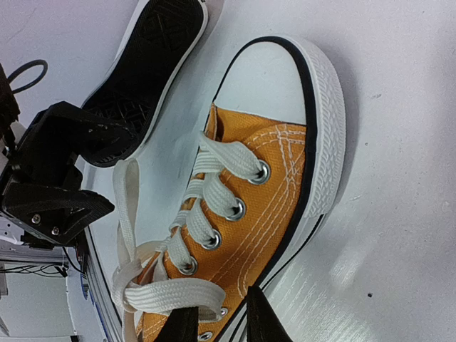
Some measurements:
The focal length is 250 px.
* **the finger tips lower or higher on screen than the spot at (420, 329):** higher
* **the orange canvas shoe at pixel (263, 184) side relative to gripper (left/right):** right
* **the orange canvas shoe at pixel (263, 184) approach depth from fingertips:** 19 millimeters
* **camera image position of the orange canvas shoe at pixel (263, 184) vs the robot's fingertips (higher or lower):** higher
